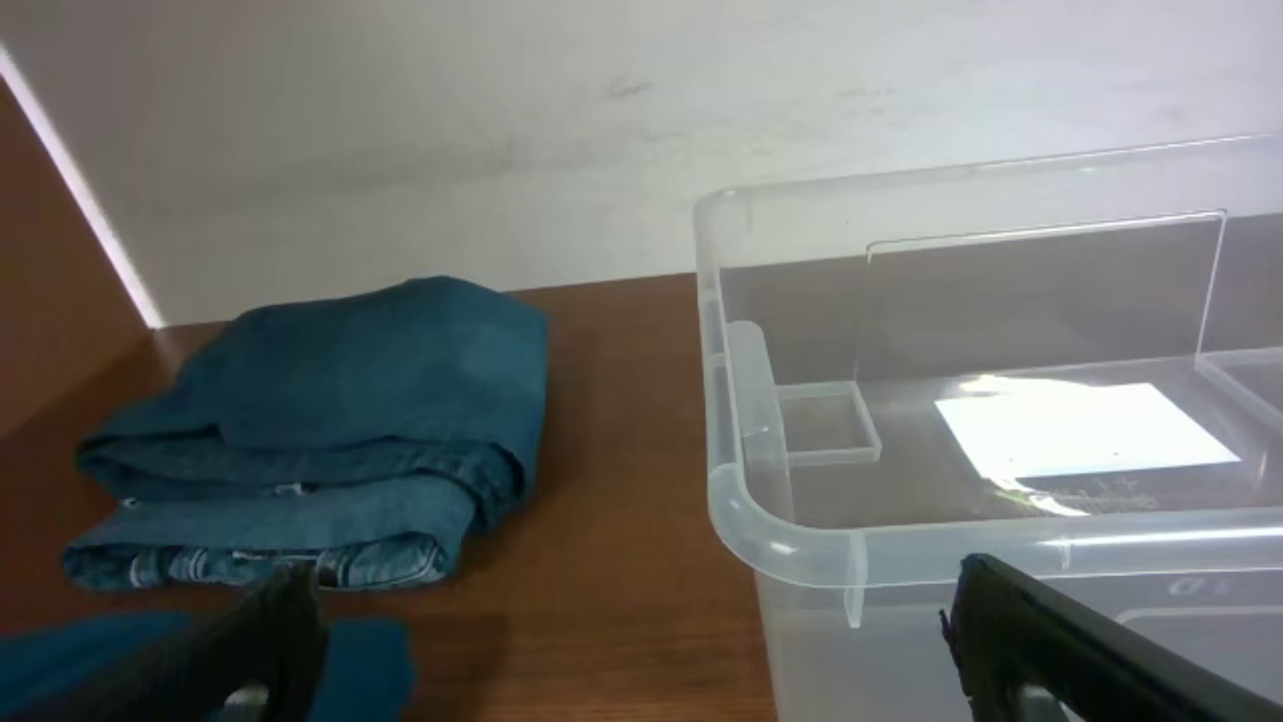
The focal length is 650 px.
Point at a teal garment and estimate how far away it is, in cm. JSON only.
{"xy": [331, 448], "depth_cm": 35.6}
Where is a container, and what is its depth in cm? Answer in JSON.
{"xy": [995, 327], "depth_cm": 39.8}
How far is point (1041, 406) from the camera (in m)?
0.38
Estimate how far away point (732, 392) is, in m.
0.23
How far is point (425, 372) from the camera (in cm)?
40.0
